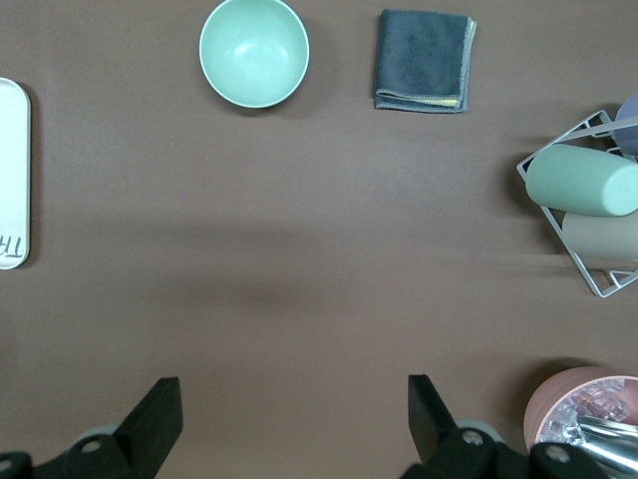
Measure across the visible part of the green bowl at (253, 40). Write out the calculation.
True size: about 13.5 cm
Opposite edges: (199, 53), (308, 53)
Size in pixels = 308 - 199 = 109 px
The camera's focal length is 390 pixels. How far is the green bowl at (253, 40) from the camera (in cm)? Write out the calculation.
Distance = focal length * true size / size in pixels = 390 * 13.5 / 109 = 48.3 cm
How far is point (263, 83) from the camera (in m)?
0.516
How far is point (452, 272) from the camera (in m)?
0.551
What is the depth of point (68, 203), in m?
0.549
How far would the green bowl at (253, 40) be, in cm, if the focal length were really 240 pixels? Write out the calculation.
Distance = focal length * true size / size in pixels = 240 * 13.5 / 109 = 29.7 cm
